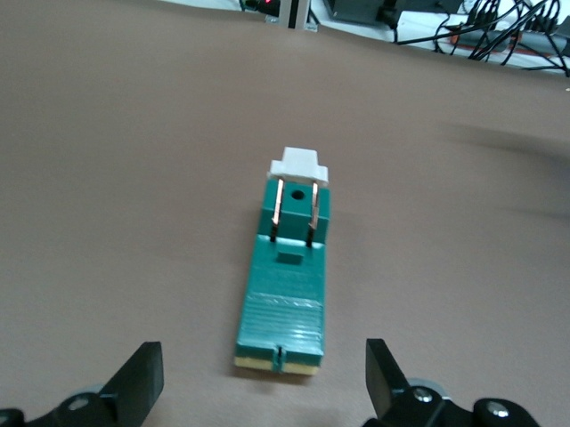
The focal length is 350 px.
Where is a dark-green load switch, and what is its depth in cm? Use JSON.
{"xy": [281, 326], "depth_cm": 16.9}
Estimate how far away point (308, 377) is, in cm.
18.3
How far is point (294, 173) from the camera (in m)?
0.220
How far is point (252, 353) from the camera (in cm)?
16.6
